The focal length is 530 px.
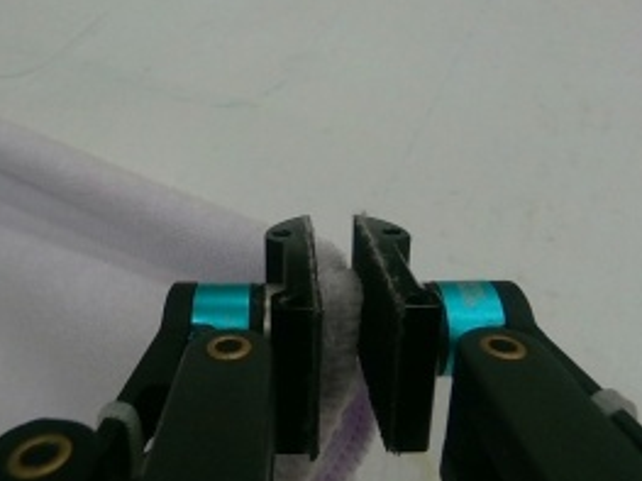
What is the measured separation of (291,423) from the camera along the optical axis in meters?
0.08

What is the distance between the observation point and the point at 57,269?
17.8 cm

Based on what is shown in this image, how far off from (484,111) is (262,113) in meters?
0.10

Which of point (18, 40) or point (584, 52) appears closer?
point (584, 52)

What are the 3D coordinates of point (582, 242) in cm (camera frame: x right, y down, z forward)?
(9.5, 0.1, 20.1)

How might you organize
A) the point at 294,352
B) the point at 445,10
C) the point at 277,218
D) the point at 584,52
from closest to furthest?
the point at 294,352, the point at 277,218, the point at 584,52, the point at 445,10

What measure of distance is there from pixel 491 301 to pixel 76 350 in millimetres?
132

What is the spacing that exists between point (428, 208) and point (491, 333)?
0.469 feet

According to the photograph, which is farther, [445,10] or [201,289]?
[445,10]

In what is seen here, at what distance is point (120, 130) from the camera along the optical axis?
9.83 inches

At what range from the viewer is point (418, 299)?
7.7 cm

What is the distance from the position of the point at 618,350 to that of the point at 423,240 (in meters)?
0.07

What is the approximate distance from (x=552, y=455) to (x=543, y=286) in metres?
0.15

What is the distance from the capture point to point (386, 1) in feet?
0.98

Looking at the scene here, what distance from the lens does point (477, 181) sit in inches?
8.67

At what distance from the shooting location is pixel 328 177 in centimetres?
22.5

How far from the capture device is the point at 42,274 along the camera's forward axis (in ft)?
0.59

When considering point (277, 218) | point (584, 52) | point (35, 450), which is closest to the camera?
point (35, 450)

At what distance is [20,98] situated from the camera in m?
0.27

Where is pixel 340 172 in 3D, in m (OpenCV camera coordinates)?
(0.008, -0.029, 0.227)

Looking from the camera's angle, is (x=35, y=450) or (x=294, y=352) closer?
(x=35, y=450)

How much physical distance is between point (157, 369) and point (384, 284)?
36mm

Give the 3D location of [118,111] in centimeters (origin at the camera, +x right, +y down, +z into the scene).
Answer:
(-10.2, -6.5, 25.8)
